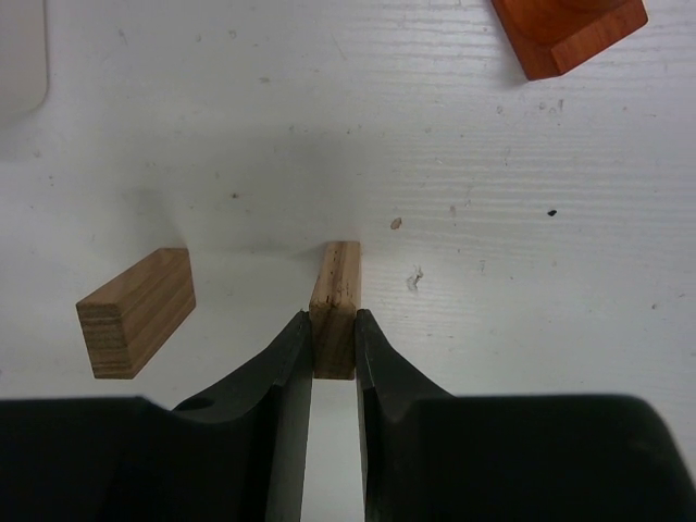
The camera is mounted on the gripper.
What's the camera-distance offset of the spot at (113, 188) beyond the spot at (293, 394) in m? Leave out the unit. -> 0.102
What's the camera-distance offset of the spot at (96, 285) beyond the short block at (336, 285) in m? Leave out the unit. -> 0.055
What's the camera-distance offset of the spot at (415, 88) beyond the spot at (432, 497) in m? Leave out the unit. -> 0.138
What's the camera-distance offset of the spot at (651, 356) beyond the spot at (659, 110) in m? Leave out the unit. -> 0.037
